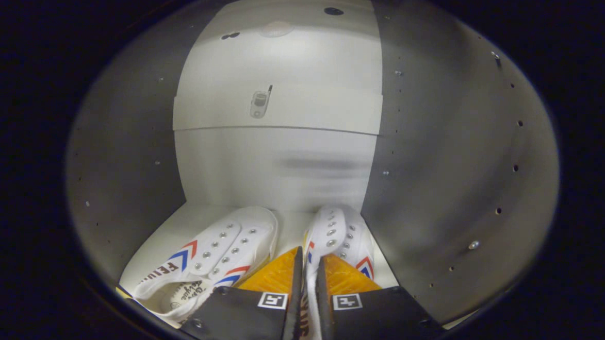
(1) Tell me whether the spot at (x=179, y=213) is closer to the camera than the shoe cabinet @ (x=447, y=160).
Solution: no
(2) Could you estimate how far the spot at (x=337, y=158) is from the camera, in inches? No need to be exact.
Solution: 10 in
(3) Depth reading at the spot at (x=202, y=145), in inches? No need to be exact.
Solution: 9 in
